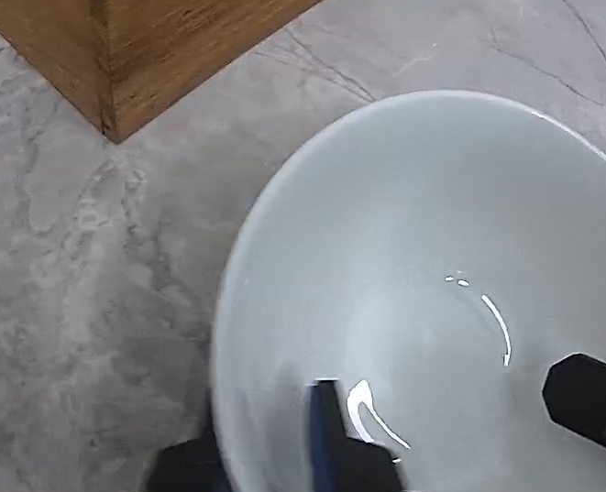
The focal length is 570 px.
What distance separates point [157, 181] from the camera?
Approximately 0.166 m.
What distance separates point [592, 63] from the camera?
Approximately 0.237 m.
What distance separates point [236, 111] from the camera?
Approximately 0.181 m.
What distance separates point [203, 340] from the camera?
Approximately 0.154 m.
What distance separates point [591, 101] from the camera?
Approximately 0.227 m.
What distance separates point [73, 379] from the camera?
Approximately 0.141 m.
